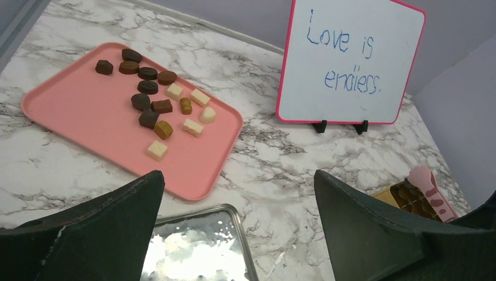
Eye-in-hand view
### Tell me whether the chocolate at x=147, y=86 is left or right of the end effector.
A: left
B: right
A

### my fingertips and the pink tray at x=78, y=105: how far apart?
A: 37.5cm
B: 70.4cm
C: 132.4cm
A

### After a 2cm push forward along its pointing axis, is the end effector still shy of the silver tin at x=199, y=250?
A: No
B: Yes
B

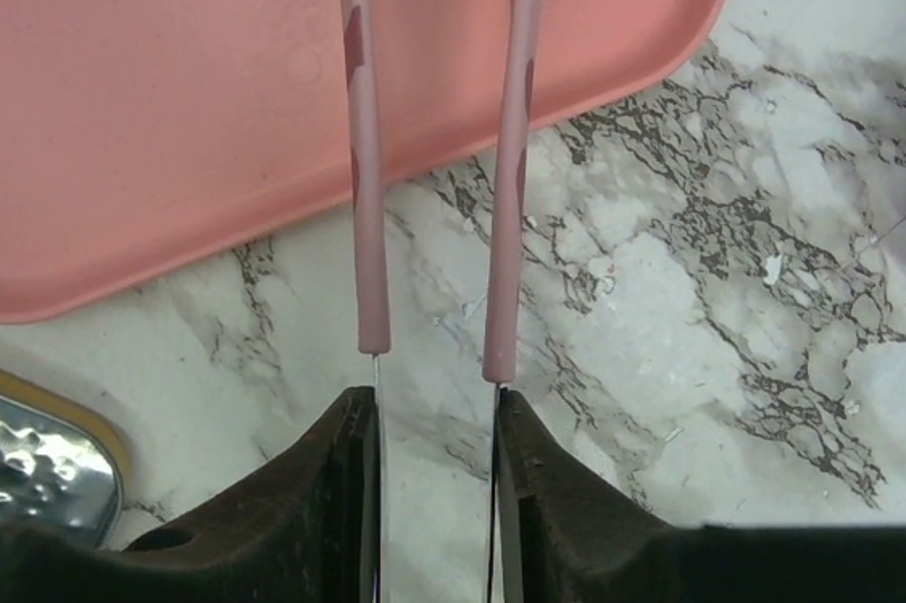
### Tell me whether the pink tray at x=63, y=91 is left or right of the end effector.
A: right
B: left
B

### After a 10cm push forward along its pointing axis, is the end effector still shy of the pink tray at x=63, y=91?
A: Yes
B: No
B

